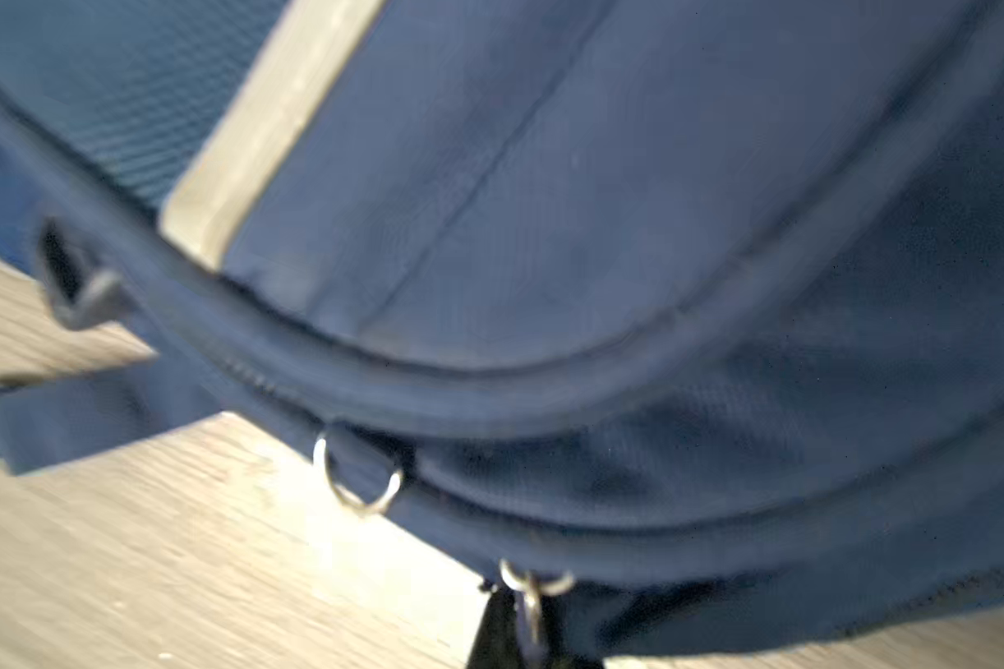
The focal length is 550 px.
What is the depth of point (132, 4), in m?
0.061
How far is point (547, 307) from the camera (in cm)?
5.7
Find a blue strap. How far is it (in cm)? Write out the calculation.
Location: (62, 420)
Endpoints: (90, 372), (104, 451)
Span in the image = √((104 - 90)² + (451 - 372)²) = 80 px
Physical span ≈ 2.5 cm
Distance = focal length × physical span / span in the image = 550 × 2.5 / 80 = 17.2 cm
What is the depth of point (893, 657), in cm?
14.6
